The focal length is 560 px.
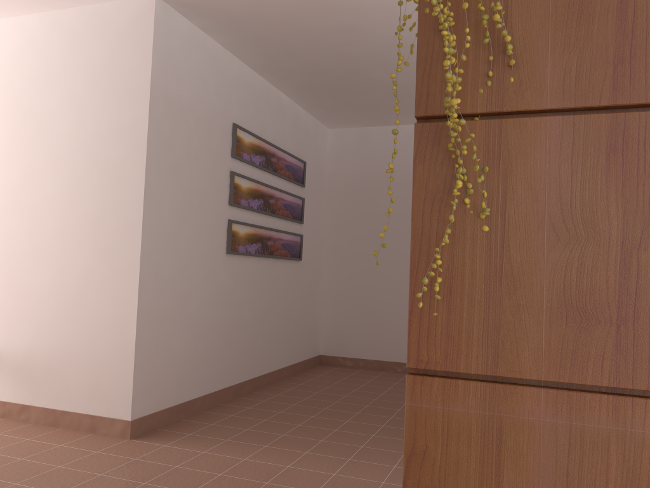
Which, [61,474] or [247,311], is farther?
[247,311]

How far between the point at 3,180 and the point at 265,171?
73.8 inches

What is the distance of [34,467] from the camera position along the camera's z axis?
2594 millimetres

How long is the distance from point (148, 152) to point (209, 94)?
80cm

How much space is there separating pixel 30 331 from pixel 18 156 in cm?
108

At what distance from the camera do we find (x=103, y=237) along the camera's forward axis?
3.23 meters

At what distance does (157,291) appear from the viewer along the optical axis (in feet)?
10.8

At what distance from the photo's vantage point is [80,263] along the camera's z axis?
3276 mm

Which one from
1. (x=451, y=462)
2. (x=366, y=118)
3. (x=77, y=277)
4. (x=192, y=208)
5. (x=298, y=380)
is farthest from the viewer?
(x=366, y=118)

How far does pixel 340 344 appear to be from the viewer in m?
5.84

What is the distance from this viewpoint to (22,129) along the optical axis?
3.50 meters

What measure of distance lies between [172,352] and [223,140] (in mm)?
1506

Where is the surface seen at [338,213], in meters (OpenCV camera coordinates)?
(0.14, -0.32, 5.94)

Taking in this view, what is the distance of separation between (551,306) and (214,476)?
2175 mm

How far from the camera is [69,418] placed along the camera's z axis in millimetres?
3220

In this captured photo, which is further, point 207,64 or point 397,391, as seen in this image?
point 397,391

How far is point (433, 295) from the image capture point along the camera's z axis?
2.87ft

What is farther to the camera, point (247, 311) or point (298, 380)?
point (298, 380)

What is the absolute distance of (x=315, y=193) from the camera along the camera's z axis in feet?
18.6

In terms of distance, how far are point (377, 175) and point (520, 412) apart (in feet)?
16.7

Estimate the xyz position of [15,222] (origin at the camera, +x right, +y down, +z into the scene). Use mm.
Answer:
(-1906, -131, 3467)

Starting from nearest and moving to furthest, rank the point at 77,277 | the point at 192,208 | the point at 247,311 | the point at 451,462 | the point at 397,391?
the point at 451,462, the point at 77,277, the point at 192,208, the point at 247,311, the point at 397,391

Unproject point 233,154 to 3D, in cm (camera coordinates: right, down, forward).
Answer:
(-66, -65, 407)
